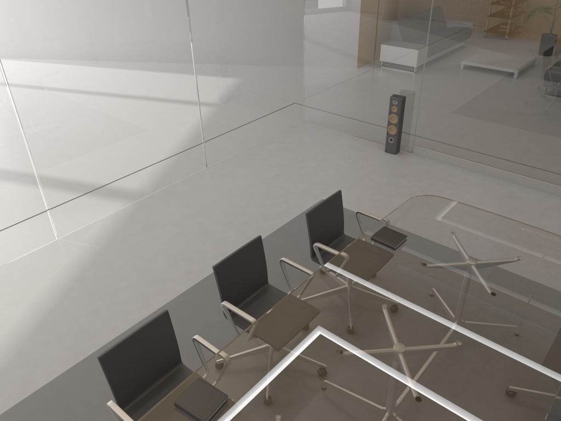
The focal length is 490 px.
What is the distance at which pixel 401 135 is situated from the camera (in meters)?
5.92

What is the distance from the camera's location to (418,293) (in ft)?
9.13

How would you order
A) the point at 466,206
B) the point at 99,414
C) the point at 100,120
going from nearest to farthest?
the point at 99,414
the point at 466,206
the point at 100,120

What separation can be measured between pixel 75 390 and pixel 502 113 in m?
4.66

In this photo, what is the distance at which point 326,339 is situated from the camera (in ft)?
8.20

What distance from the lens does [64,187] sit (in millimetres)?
4470

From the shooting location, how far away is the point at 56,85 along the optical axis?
161 inches

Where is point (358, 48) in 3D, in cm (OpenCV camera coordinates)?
(94, -196, 588)

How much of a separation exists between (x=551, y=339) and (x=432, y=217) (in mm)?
1186

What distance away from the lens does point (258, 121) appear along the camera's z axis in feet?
20.4

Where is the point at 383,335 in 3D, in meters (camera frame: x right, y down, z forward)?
(0.53, 0.65, 2.52)

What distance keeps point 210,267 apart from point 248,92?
8.48 feet

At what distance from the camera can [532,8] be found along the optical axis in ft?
14.7

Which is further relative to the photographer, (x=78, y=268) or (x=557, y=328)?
(x=78, y=268)

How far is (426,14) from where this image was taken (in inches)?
203

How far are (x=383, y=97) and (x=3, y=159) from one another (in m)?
4.15

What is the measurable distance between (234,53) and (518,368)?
4.40 m

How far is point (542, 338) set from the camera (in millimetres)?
2473

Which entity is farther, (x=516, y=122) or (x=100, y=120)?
(x=516, y=122)

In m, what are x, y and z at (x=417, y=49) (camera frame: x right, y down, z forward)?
(1.52, -1.79, 5.40)

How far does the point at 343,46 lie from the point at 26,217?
4055 mm

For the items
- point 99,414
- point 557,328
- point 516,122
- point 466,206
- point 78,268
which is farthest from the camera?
point 516,122

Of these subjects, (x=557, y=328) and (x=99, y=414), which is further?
(x=99, y=414)
